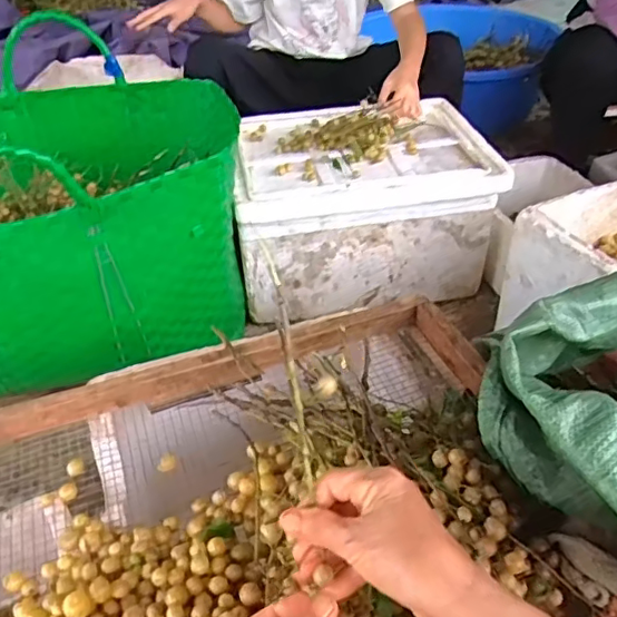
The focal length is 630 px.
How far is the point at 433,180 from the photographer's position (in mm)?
1076

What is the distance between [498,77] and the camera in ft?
5.527

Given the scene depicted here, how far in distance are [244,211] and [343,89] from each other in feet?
2.117

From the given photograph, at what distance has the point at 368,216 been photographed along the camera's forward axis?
1.114 m

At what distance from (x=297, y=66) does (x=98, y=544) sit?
1.227m

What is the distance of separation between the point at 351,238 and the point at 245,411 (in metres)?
0.558

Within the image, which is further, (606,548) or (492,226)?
(492,226)

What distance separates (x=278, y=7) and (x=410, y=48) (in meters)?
0.342

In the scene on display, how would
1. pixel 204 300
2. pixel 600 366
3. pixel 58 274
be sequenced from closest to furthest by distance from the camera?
pixel 600 366 → pixel 58 274 → pixel 204 300

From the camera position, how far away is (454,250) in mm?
1193

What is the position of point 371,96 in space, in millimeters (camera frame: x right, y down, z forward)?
(118, -397, 1171)

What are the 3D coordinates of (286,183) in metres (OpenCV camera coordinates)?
(-0.038, -0.219, 1.093)

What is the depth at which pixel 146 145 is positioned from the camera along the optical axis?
1249 mm

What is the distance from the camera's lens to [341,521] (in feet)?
1.225

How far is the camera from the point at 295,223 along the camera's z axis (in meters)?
1.099

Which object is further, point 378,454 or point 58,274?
point 58,274

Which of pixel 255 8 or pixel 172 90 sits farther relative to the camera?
pixel 255 8

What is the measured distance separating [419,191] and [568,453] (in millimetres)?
766

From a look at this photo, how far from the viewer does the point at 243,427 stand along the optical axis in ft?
2.121

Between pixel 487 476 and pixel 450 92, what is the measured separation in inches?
40.69

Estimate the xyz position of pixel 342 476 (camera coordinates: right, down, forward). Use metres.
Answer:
(0.021, 0.104, 0.389)

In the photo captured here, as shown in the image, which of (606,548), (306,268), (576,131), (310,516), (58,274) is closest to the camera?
(310,516)

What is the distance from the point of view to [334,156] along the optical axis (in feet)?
3.779
